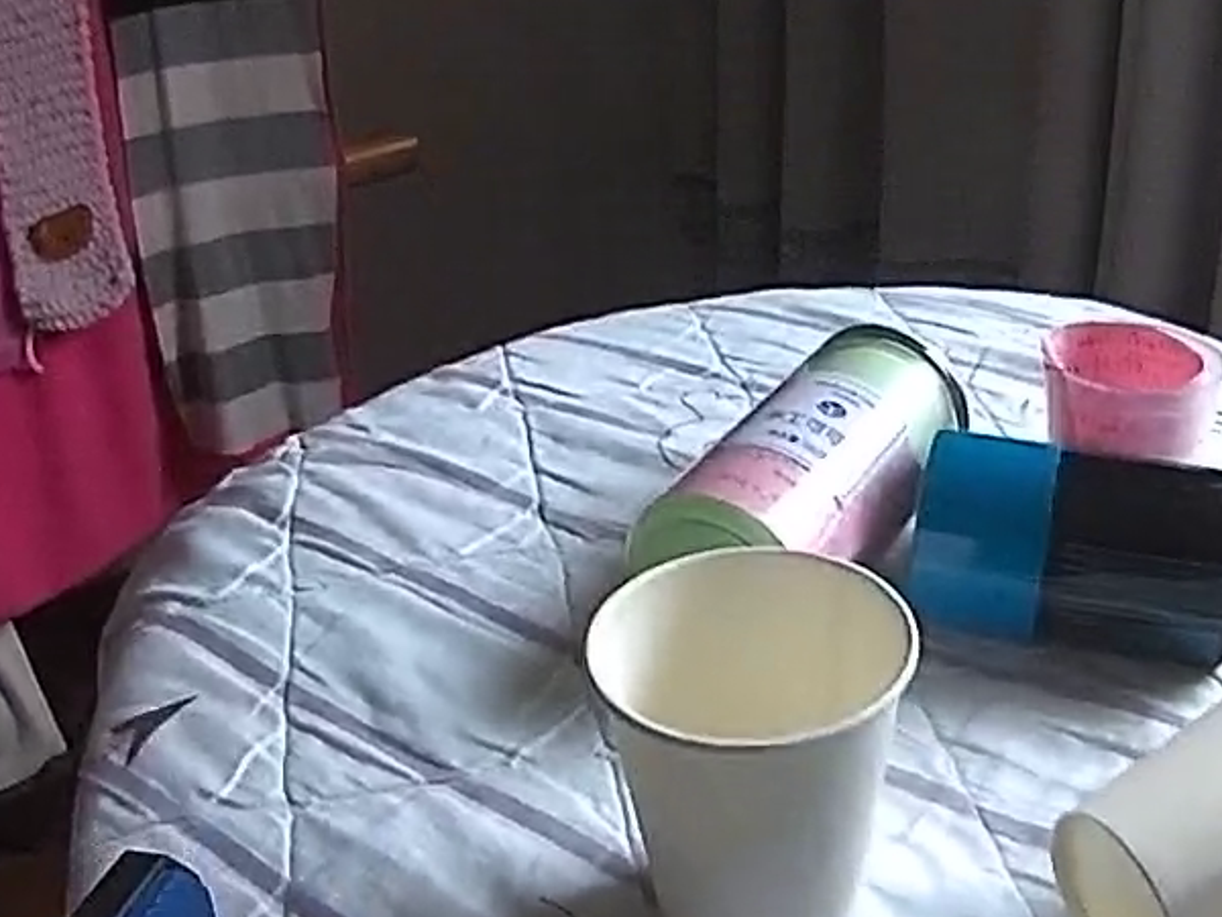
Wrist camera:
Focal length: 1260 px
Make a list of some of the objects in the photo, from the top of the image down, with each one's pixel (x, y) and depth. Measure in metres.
pink plastic cup: [1117, 388], 0.464 m
green and pink can: [831, 463], 0.398 m

